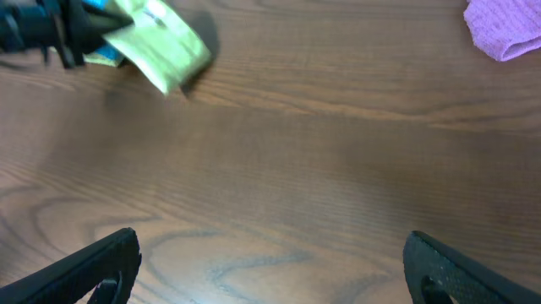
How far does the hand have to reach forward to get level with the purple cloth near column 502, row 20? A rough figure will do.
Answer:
Roughly 312 mm.
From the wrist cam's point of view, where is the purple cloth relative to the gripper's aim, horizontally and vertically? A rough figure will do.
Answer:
Right by 295 mm and up by 78 mm.
